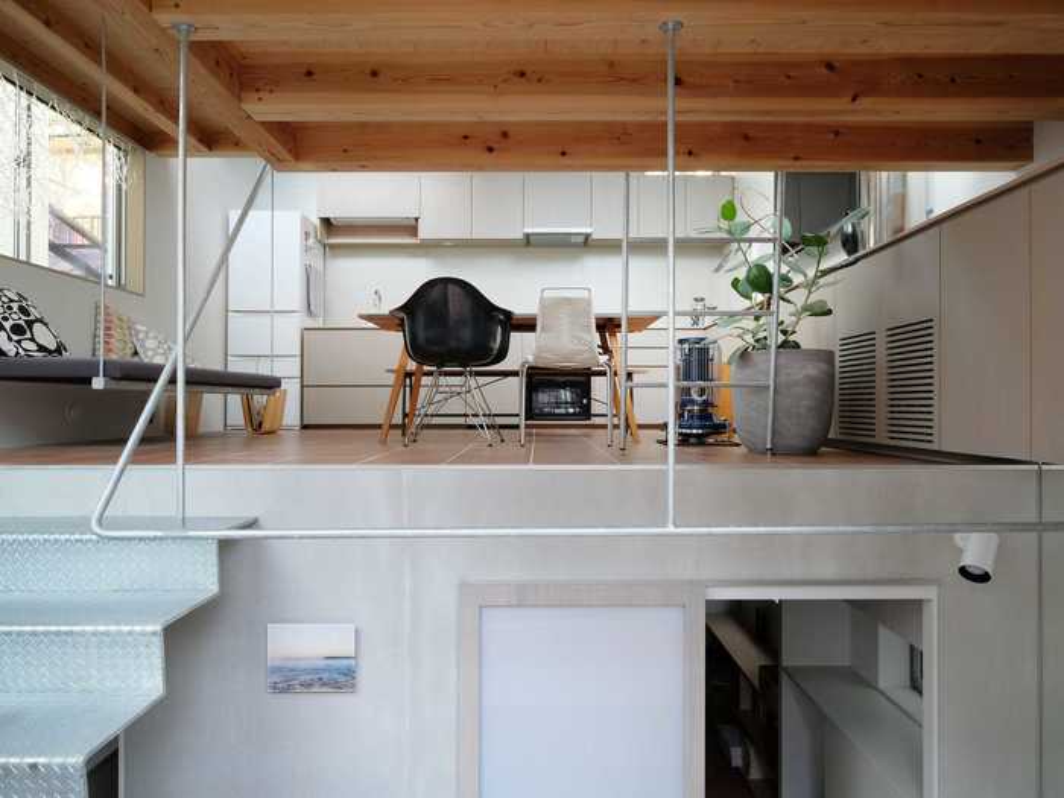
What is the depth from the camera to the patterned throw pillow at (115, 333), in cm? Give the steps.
Edge pixels: (106, 303), (106, 358)
True size parallel to the image plane ≈ 32.2 cm
Apparent size = 358 − 303 = 55 px
Focal length ≈ 730 px
Distance = focal length × true size / apparent size = 730 × 32.2 / 55 = 427.4 cm
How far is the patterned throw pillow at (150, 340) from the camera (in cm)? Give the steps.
Edge pixels: (133, 344), (172, 344)
True size parallel to the image plane ≈ 24.3 cm
Apparent size = 172 − 133 = 39 px
Distance = focal length × true size / apparent size = 730 × 24.3 / 39 = 454.8 cm
